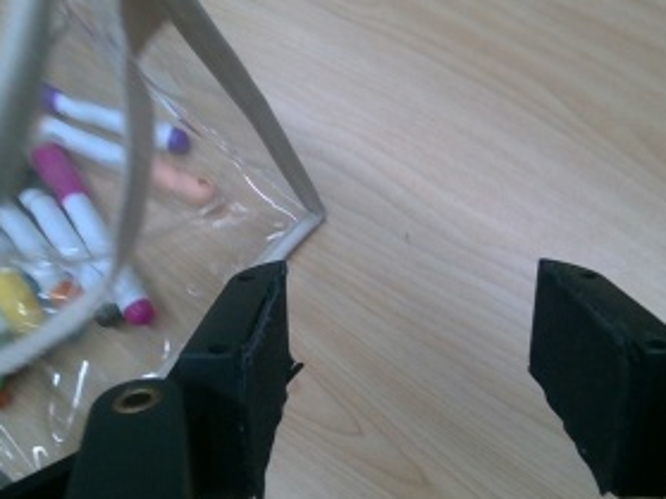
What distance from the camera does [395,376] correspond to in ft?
0.869

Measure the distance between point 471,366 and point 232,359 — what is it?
8.45 inches

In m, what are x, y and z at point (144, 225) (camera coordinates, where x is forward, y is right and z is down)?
(0.311, -0.109, -0.014)

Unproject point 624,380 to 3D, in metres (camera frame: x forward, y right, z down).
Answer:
(0.068, 0.040, 0.018)

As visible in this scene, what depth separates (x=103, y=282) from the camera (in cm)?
28.6

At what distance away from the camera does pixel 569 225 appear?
28.6 cm

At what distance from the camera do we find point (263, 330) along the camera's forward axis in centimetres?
8.2

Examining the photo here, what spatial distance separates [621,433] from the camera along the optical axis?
0.069m

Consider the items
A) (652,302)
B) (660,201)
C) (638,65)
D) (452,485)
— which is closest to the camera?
(452,485)

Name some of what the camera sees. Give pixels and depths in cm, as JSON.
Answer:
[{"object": "pouch", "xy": [53, 216], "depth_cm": 30.0}]

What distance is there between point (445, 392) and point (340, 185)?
0.133m

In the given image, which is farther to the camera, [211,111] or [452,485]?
[211,111]

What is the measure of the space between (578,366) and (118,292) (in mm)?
261

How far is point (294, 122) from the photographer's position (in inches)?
12.94

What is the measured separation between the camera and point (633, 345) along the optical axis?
0.068 m

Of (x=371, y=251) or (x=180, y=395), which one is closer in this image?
(x=180, y=395)

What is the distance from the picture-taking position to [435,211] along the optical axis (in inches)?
11.70

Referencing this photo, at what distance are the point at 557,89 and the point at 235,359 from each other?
31.5cm
